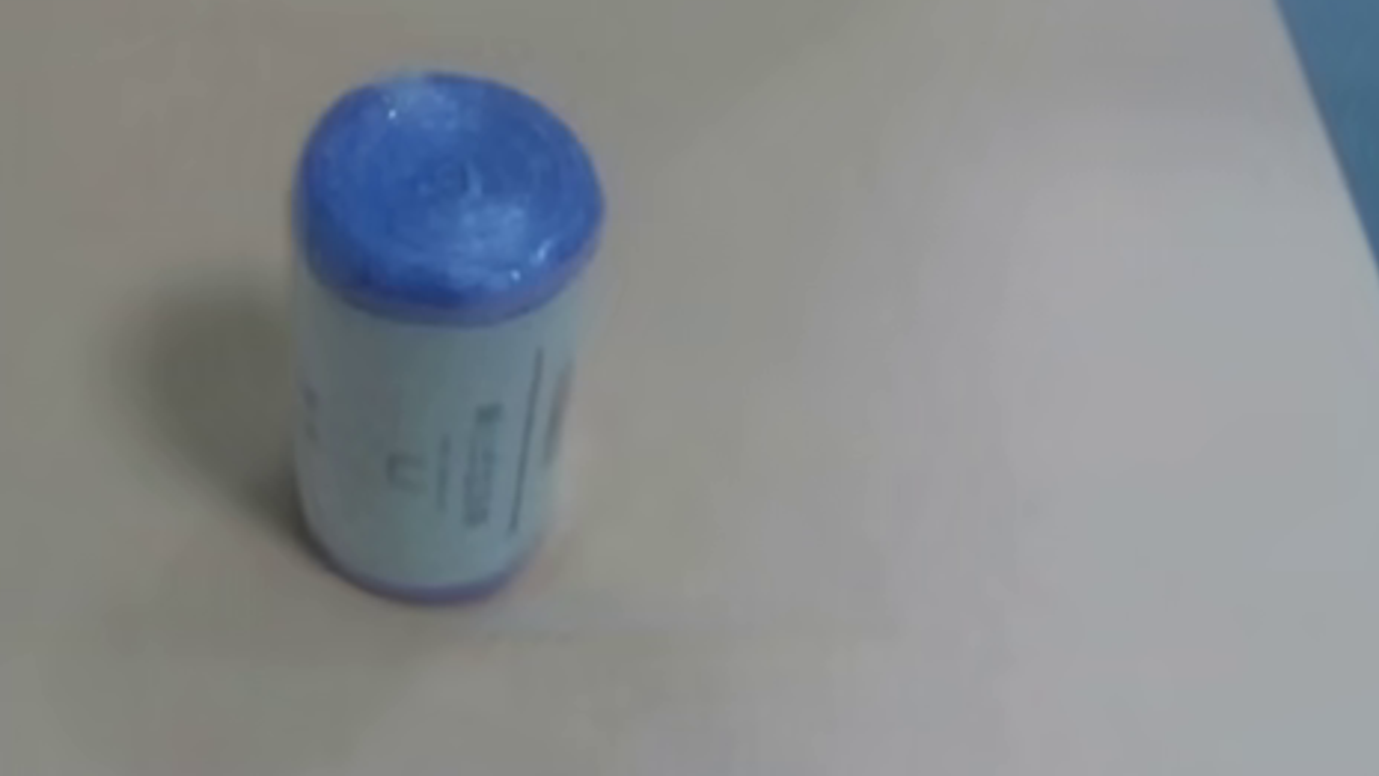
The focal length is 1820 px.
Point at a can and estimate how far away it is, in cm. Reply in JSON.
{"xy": [444, 346], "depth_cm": 35.1}
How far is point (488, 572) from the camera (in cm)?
42.1
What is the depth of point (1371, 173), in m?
0.732
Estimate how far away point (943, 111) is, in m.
0.525
